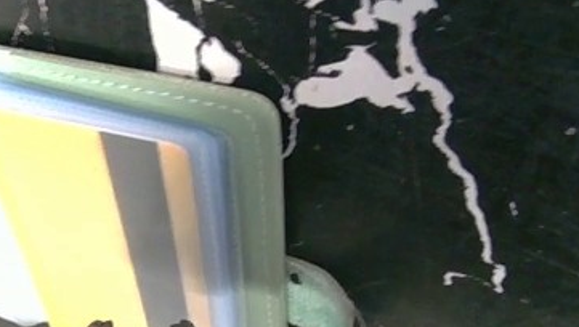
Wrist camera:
The image puts pixel x=178, y=90 at a depth of 12.8 cm.
From where the picture was taken, pixel x=308, y=170 is about 13.1 cm away.
The distance from the camera to pixel x=480, y=305 is 13.6 cm.
Pixel x=456, y=151 and pixel x=153, y=101 sit about 5.3 cm from each other.
From where the picture was taken, pixel x=307, y=199 is about 13.6 cm away.
